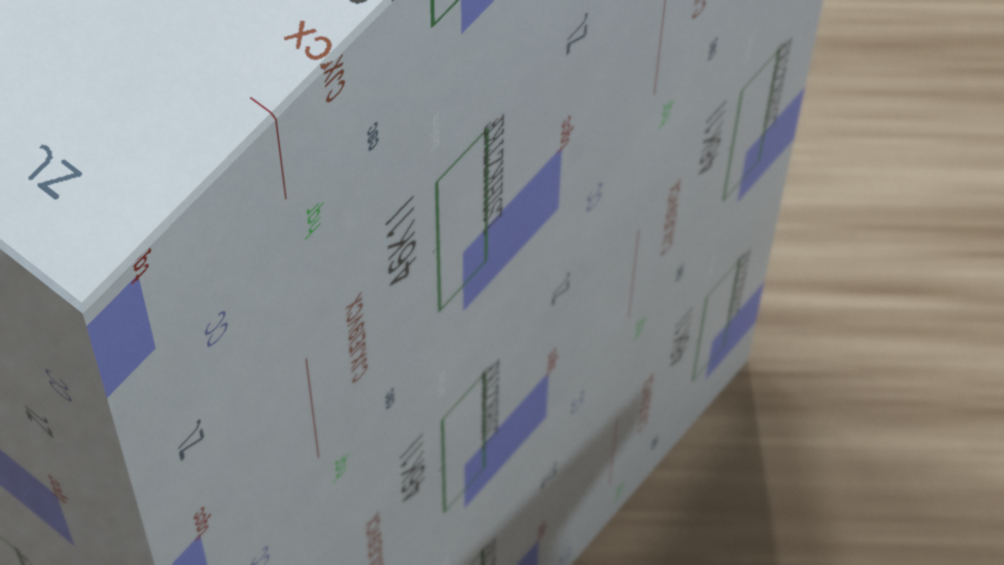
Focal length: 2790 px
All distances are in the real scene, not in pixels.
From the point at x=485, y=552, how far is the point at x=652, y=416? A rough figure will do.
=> 7 cm.
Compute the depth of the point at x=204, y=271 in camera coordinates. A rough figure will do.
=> 37 cm.
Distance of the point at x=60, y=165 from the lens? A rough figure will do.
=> 35 cm.
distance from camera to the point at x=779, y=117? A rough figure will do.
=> 57 cm.
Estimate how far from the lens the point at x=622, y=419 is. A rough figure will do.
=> 62 cm.
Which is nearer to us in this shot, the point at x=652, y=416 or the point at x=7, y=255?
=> The point at x=7, y=255.
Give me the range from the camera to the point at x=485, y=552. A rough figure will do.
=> 59 cm.
